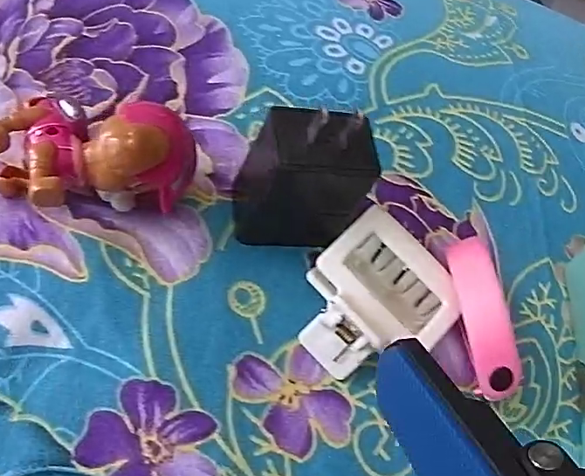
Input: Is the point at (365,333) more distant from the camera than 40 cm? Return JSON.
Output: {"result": false}
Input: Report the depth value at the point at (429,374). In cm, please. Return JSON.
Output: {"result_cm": 10.5}
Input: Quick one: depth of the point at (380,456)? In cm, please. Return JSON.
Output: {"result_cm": 17.5}
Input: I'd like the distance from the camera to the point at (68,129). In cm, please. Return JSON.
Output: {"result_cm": 18.3}
